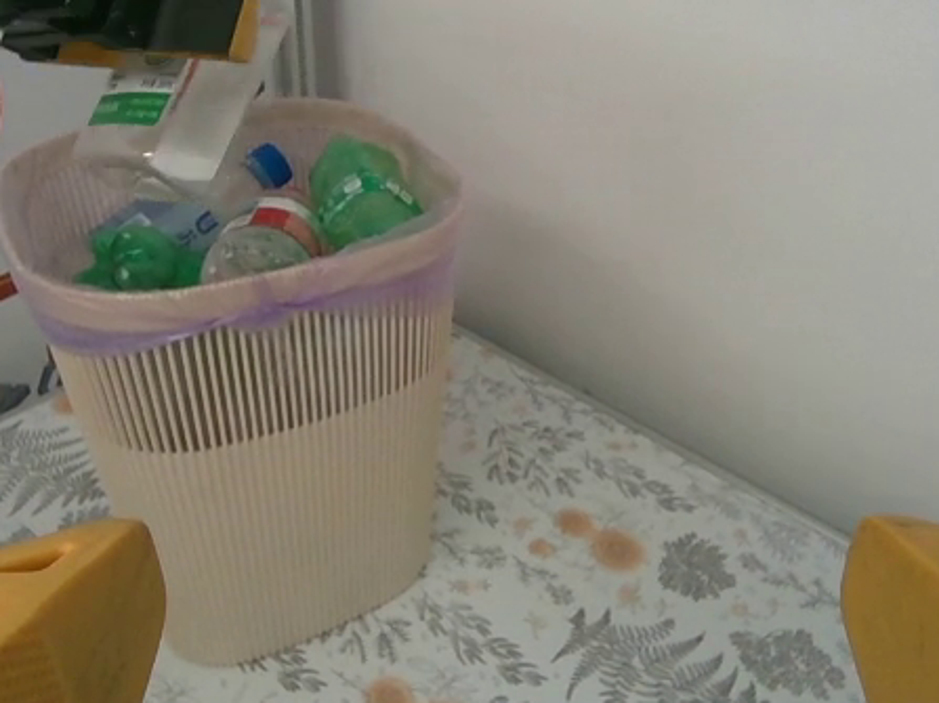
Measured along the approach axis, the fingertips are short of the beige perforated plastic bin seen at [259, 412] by 11.2 inches.
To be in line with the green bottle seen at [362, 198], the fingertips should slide 3.1 inches to the left.
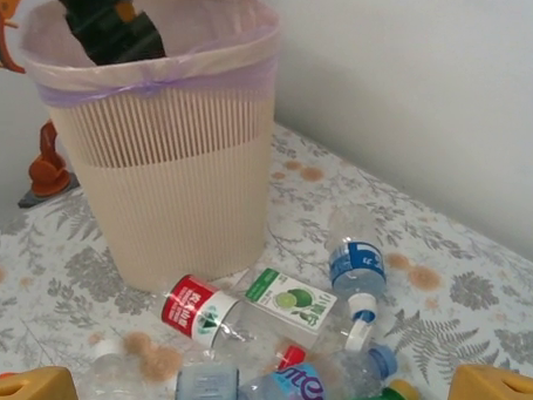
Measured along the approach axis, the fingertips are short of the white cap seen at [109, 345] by 12.0 inches.
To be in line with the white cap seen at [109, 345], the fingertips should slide 6.2 inches to the left.
